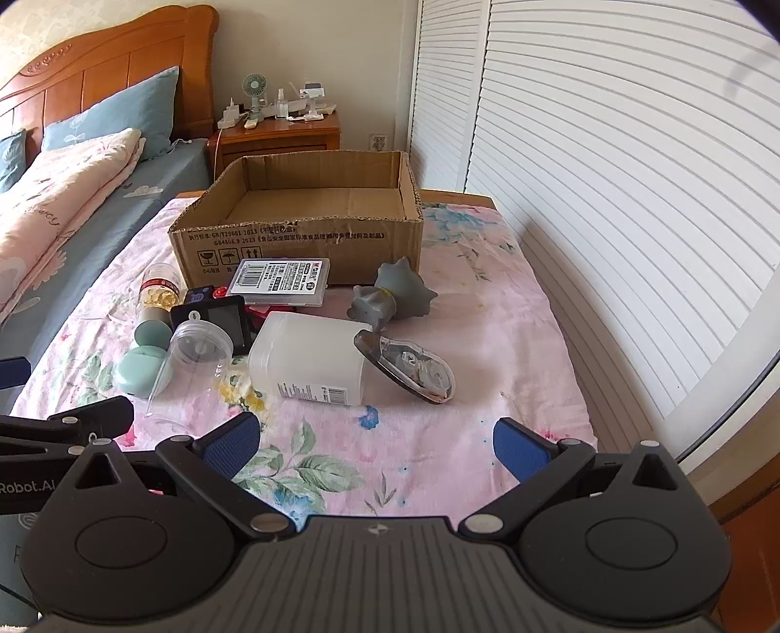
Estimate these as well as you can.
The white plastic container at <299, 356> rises four centimetres from the table.
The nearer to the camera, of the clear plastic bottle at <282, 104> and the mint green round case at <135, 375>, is the mint green round case.
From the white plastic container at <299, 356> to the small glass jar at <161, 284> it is eighteen centimetres.
